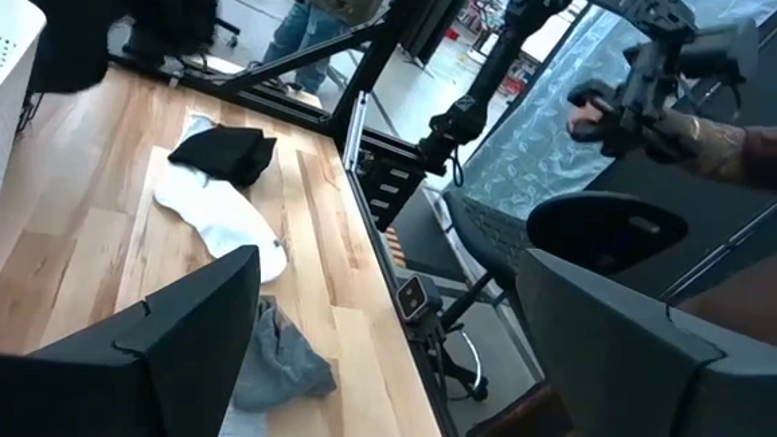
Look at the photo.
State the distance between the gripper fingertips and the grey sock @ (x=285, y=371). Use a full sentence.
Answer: The gap between the jaw tips and the grey sock @ (x=285, y=371) is about 282 millimeters.
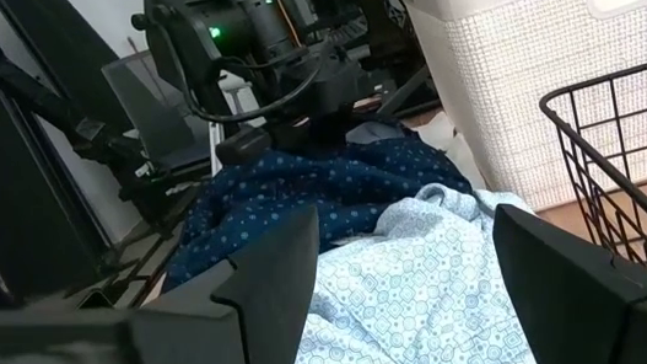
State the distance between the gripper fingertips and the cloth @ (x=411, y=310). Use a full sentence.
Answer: The gap between the jaw tips and the cloth @ (x=411, y=310) is about 126 millimeters.
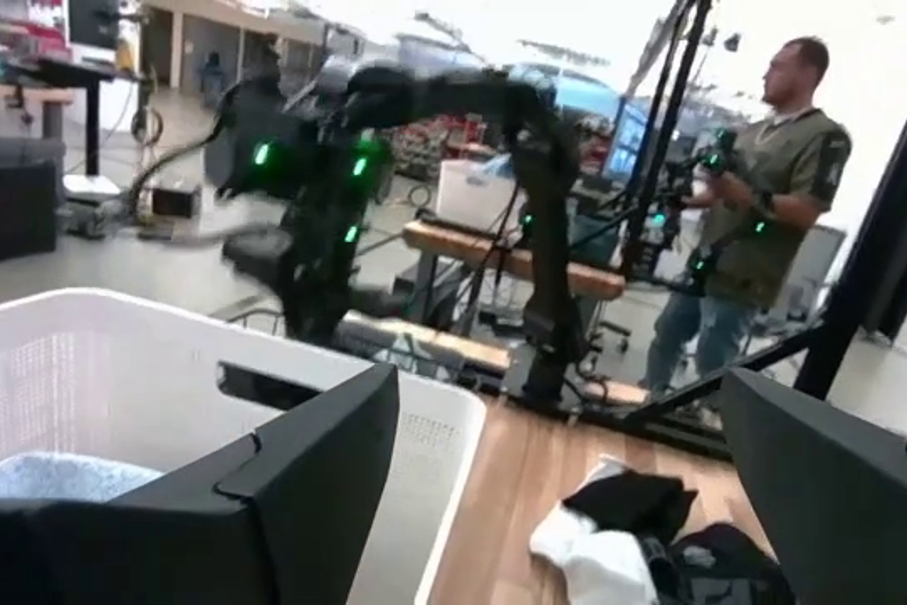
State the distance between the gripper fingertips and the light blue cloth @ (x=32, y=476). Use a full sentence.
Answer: The gap between the jaw tips and the light blue cloth @ (x=32, y=476) is about 239 millimeters.
